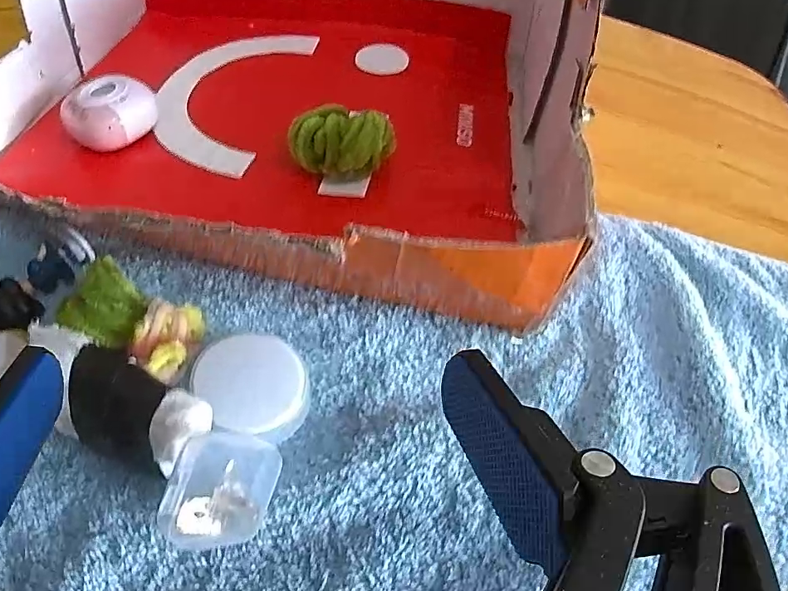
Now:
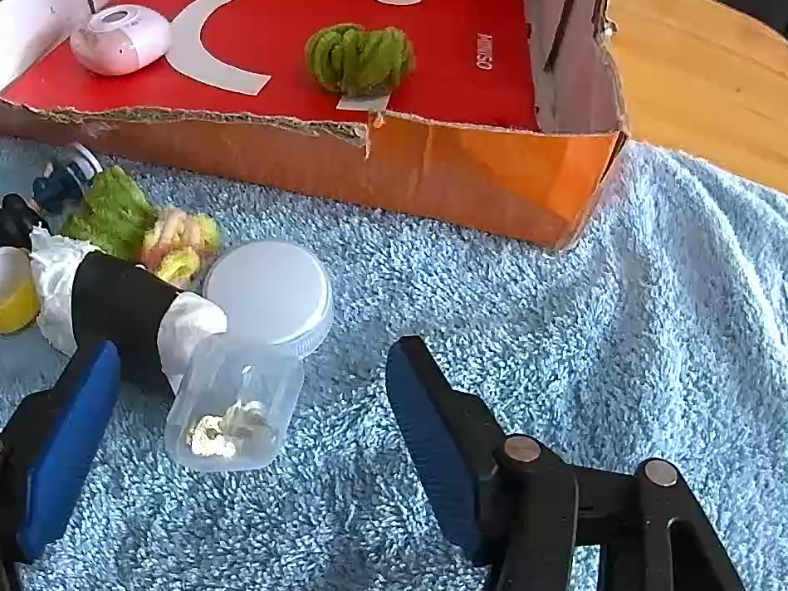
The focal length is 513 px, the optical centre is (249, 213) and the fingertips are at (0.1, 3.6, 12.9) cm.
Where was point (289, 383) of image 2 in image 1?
[268, 468]
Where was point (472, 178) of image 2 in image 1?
[445, 274]
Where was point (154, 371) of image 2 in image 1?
[147, 458]
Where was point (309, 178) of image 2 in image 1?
[290, 266]
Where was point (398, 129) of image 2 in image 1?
[372, 245]
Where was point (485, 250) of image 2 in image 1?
[456, 336]
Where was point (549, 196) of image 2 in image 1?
[516, 292]
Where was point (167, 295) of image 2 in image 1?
[157, 389]
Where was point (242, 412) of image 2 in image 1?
[227, 493]
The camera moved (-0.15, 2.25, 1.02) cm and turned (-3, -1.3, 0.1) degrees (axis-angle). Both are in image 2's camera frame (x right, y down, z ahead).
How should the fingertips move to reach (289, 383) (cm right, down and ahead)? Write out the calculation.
Same point in image 1: (268, 468)
Lens distortion: too large to triangulate
Depth ~ 13.1 cm
Right of the camera ~ 1.1 cm
Down from the camera ~ 4.5 cm
From the fingertips = (right, down, depth) - fingertips = (1.1, 4.5, 13.1) - (0.1, 3.6, 12.9) = (1.0, 0.9, 0.2) cm
Would closing now pinch that exact spot? yes
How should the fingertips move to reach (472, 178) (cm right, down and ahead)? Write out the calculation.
Same point in image 1: (445, 274)
Lens distortion: too large to triangulate
Depth ~ 13.7 cm
Right of the camera ~ 6.4 cm
Down from the camera ~ -1.0 cm
From the fingertips = (right, down, depth) - fingertips = (6.4, -1.0, 13.7) - (0.1, 3.6, 12.9) = (6.3, -4.6, 0.8) cm
Would closing now pinch that exact spot? no
